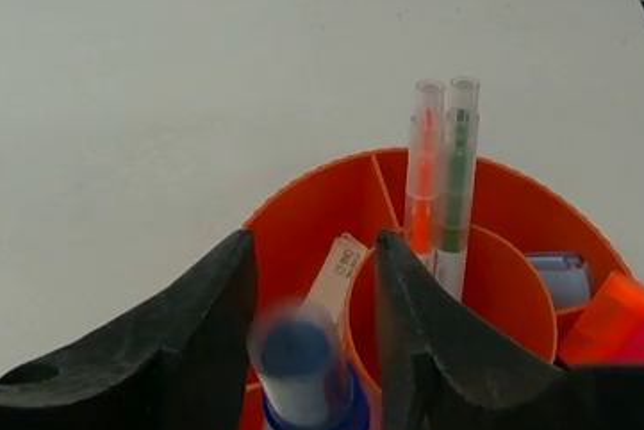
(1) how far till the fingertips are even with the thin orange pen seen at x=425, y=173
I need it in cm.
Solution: 4.4
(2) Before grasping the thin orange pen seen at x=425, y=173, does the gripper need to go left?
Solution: No
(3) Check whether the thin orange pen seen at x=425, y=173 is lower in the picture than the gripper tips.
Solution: No
